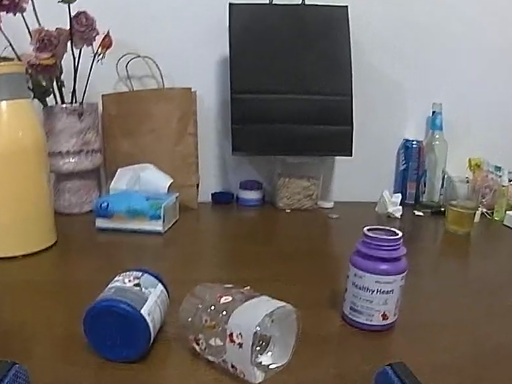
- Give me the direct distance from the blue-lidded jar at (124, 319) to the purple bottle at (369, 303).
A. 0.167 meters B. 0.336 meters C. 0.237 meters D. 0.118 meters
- C
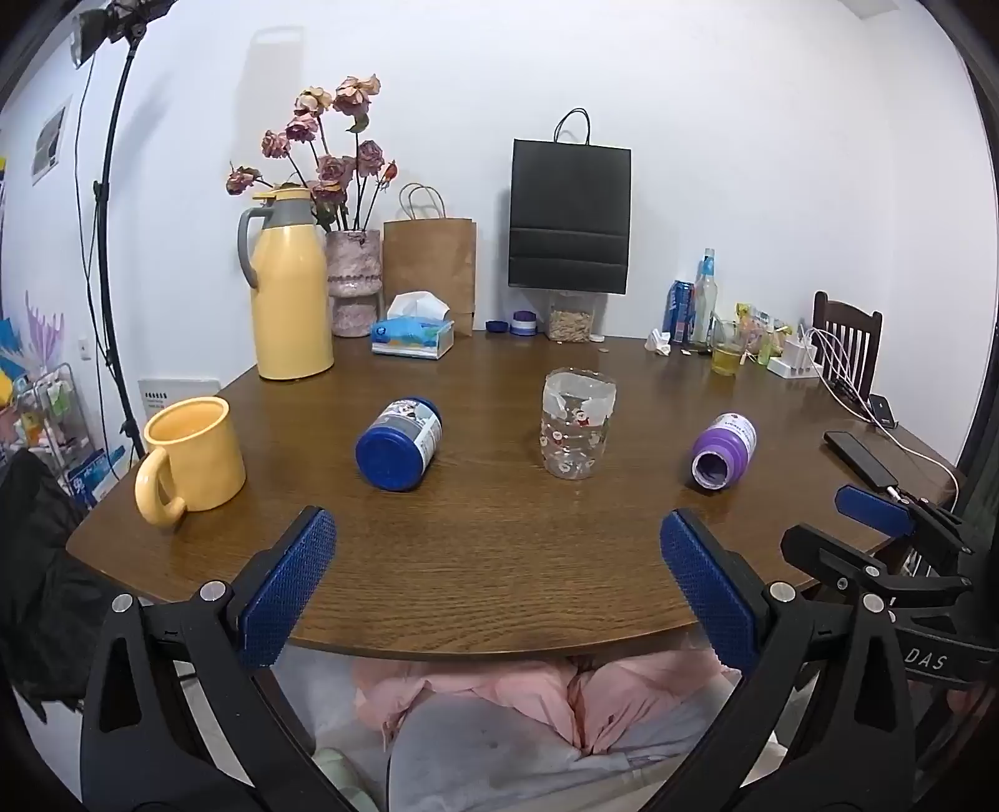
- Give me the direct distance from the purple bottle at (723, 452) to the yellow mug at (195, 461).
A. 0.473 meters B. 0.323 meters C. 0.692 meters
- A
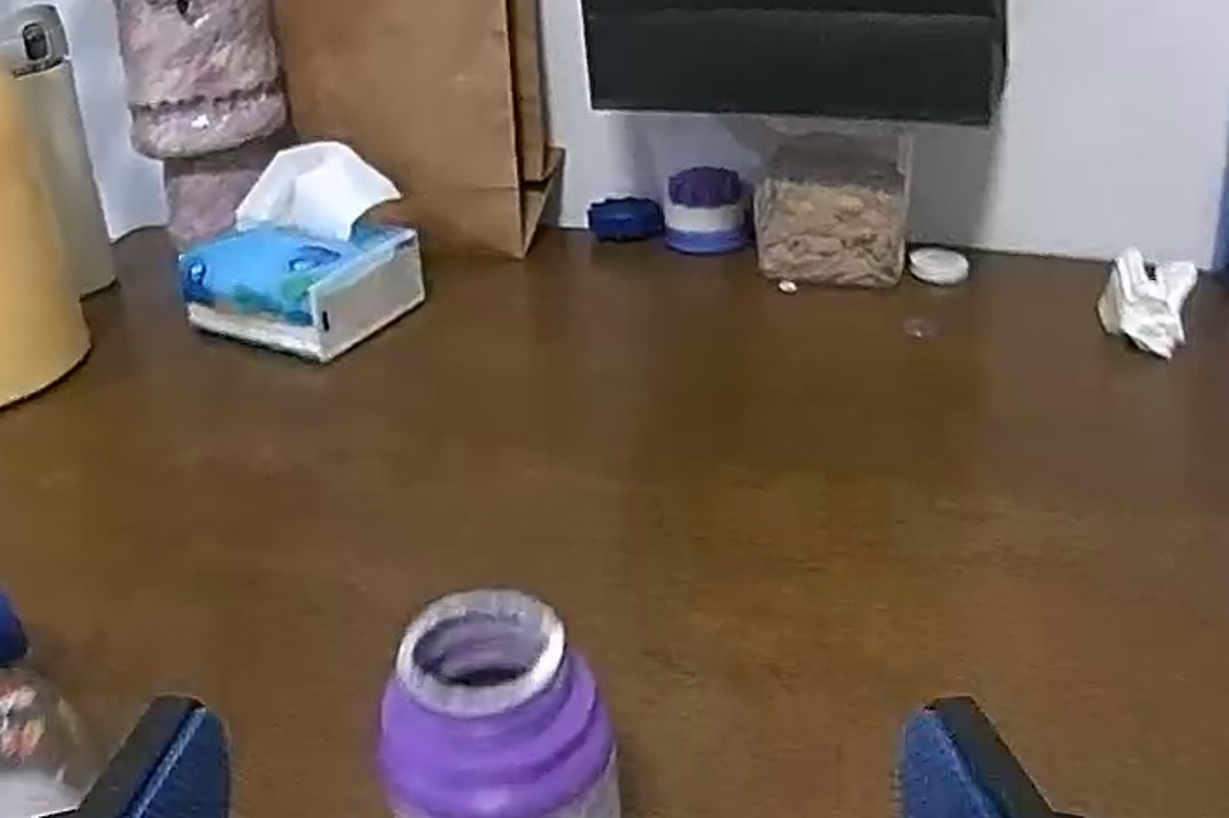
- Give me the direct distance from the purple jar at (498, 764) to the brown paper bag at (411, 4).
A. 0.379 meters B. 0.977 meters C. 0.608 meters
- C
